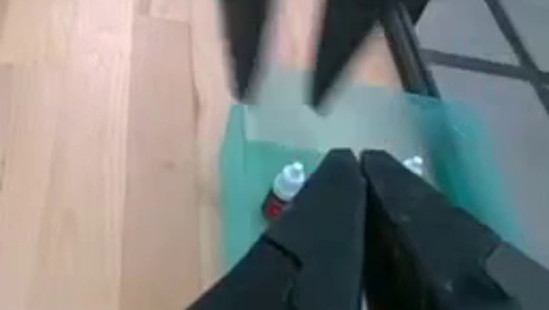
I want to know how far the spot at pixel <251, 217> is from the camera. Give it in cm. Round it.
I'd estimate 47 cm.
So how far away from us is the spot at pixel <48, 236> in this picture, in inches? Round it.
Looks like 16 in.
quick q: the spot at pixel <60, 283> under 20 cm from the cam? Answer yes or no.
no
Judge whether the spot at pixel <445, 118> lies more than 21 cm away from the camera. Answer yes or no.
yes
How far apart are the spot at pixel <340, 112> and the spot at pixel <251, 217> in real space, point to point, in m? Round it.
The distance is about 0.11 m.
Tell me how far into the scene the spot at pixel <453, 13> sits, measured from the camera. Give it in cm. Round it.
257 cm from the camera.
